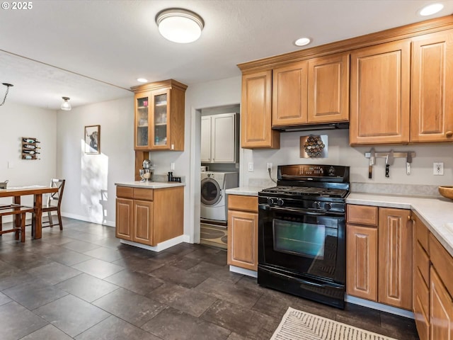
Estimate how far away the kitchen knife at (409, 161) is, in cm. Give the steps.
Edges: (410, 151), (407, 175)
True span parallel to the image plane ≈ 22.9 cm
Span in pixels = √((410 - 407)² + (175 - 151)²) = 24 px
Focal length ≈ 240 px
Depth = focal length · true span / span in pixels = 240 · 22.9 / 24 = 229.0 cm
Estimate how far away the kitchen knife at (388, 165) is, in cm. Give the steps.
Edges: (392, 149), (385, 177)
True span parallel to the image plane ≈ 28.0 cm
Span in pixels = √((392 - 385)² + (177 - 149)²) = 29 px
Depth = focal length · true span / span in pixels = 240 · 28.0 / 29 = 231.7 cm
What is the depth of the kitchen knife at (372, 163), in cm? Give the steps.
Edges: (373, 147), (370, 179)
True span parallel to the image plane ≈ 31.9 cm
Span in pixels = √((373 - 370)² + (179 - 147)²) = 32 px
Depth = focal length · true span / span in pixels = 240 · 31.9 / 32 = 239.2 cm
